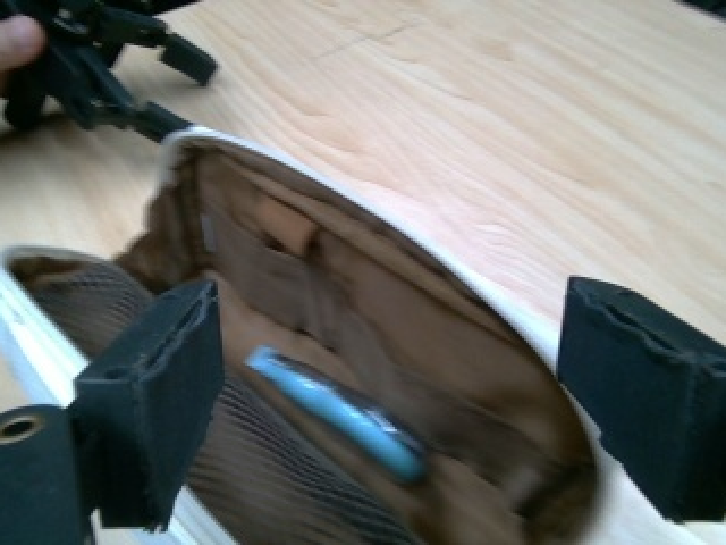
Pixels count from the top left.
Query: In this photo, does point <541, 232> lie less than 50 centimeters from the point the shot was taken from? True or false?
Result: True.
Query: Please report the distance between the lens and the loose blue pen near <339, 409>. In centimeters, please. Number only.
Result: 22
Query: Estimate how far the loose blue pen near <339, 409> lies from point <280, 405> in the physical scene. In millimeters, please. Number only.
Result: 30
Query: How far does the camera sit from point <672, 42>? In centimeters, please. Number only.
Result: 41
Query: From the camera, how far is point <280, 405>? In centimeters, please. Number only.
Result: 23
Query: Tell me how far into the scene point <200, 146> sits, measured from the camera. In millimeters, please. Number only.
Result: 200
